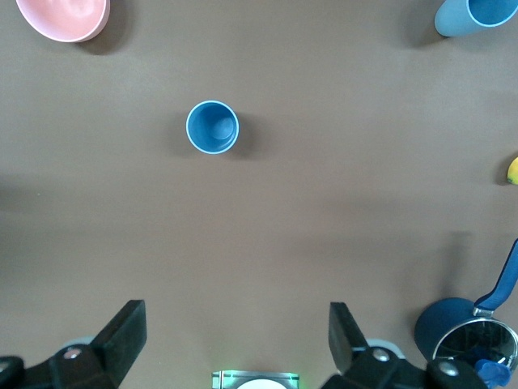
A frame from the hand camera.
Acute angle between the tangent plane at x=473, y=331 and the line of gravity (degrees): 79 deg
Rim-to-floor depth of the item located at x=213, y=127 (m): 0.102m
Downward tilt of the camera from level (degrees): 76 deg
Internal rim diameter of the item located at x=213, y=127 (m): 0.072m
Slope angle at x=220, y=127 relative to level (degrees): 3 deg
